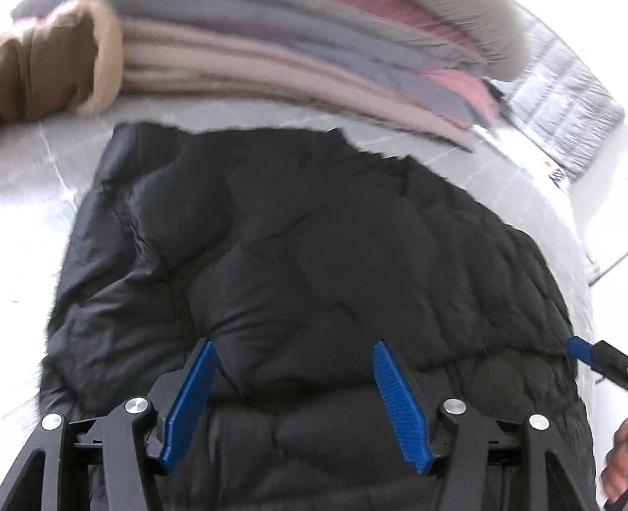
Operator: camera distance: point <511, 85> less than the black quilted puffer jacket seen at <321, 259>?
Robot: No
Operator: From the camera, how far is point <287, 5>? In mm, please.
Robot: 375
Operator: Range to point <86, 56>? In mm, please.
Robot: 241
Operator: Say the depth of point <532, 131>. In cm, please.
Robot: 143.7
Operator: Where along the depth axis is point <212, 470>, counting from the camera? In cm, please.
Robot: 13.3
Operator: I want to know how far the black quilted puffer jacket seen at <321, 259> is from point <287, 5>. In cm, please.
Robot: 41.6
